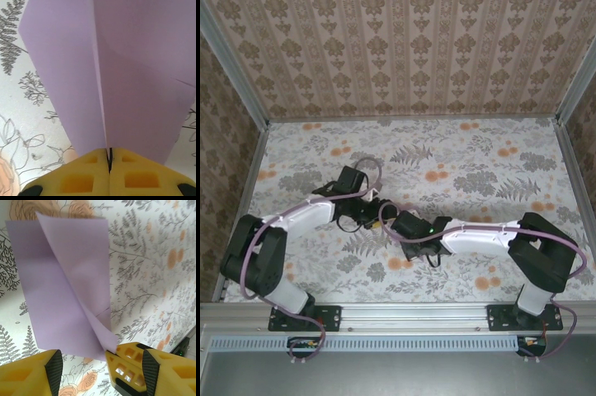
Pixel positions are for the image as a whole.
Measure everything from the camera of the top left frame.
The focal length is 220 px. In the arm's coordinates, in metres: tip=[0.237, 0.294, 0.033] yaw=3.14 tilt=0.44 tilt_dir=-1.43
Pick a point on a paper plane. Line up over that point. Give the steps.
Paper plane: at (149, 44)
Spot straight below the gripper: (111, 145)
Error right in the picture ≈ 0.020 m
Error up in the picture ≈ 0.051 m
Picture right, in the arm's axes = (cos(yaw), sin(yaw)) = (cos(3.14), sin(3.14)) = (-1.000, 0.002)
Picture up, in the arm's axes = (-sin(yaw), cos(yaw)) = (-0.002, -1.000)
Move = error right × picture right + error up × picture up = 0.020 × (-1.000, 0.002) + 0.051 × (-0.002, -1.000) = (-0.020, -0.051) m
New position = tip + move = (0.237, 0.294) + (-0.020, -0.051) = (0.217, 0.243) m
Length of the move = √((-0.020)² + (-0.051)²) = 0.055 m
Lined up to begin with (within 0.02 m)? 0.055 ≥ 0.02, so no
